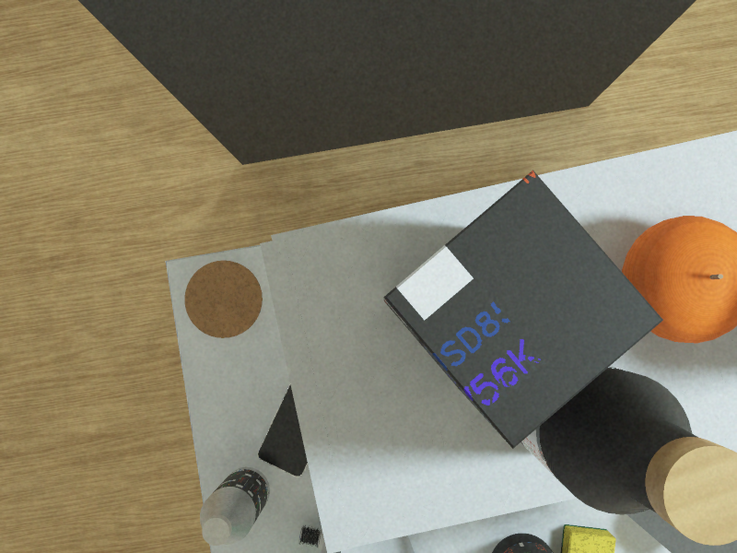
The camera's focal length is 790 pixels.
### camera to the point at (193, 491) longer than camera to the box located at (522, 309)? (yes/no)
yes

### camera to the coaster located at (223, 299) longer than camera to the bottle located at (234, 507)? (yes/no)
yes

### camera to the point at (339, 209) longer than camera to the point at (613, 331)? (yes/no)
yes

### camera to the point at (569, 306) longer than camera to the point at (232, 298)? (yes/no)
no

### camera to the point at (262, 523) longer than camera to the point at (115, 159)? (yes/no)
no

### How far is the box located at (522, 309) from the coaster located at (223, 299)?
0.820 m

### How long would a straight line from the bottle located at (234, 507) to the point at (613, 331) be?
0.709 m

### Calculate the distance from the point at (569, 306) to the point at (262, 523).
0.862 m

